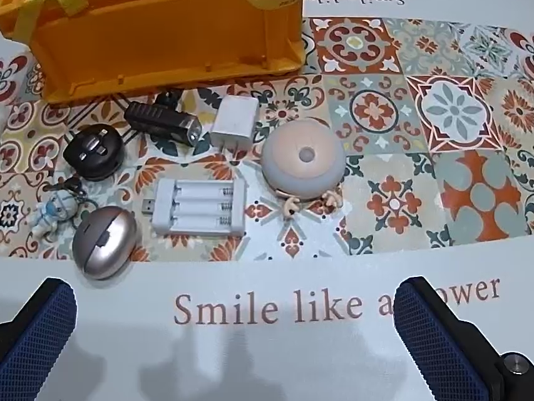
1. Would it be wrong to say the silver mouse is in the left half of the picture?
no
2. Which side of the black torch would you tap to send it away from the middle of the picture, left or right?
right
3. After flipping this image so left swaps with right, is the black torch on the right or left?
right
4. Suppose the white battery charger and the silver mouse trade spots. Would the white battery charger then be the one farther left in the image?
yes
